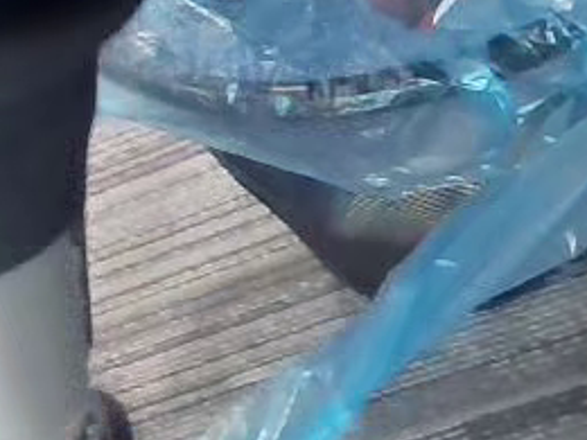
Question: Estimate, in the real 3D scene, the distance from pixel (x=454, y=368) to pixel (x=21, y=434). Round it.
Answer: Approximately 32 cm.

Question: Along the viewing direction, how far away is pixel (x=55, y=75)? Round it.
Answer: Approximately 5 cm.

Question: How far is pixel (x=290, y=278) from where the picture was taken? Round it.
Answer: Approximately 43 cm.

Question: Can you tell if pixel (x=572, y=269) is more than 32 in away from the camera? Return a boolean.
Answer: False

